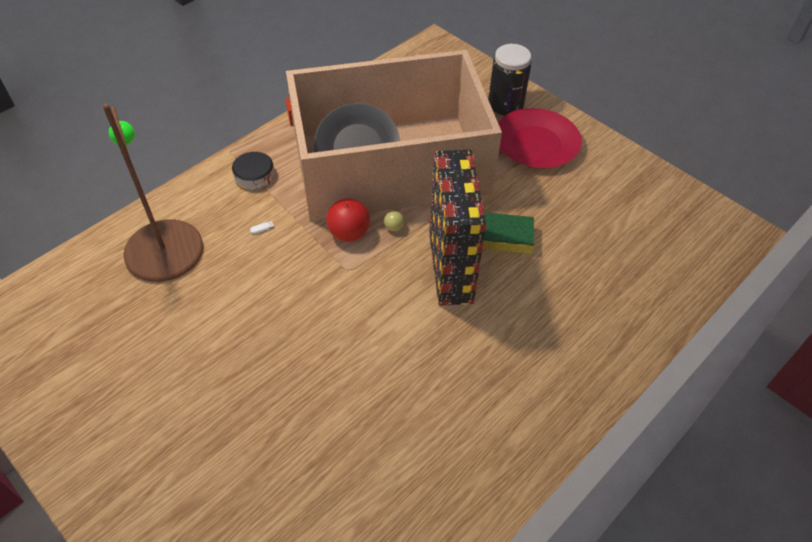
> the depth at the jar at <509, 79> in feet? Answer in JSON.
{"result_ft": 5.1}
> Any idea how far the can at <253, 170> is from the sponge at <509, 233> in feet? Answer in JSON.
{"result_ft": 1.8}
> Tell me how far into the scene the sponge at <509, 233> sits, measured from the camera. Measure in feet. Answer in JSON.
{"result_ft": 4.6}
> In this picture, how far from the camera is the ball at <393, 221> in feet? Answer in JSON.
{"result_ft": 4.6}
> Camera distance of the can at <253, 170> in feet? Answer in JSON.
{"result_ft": 4.9}
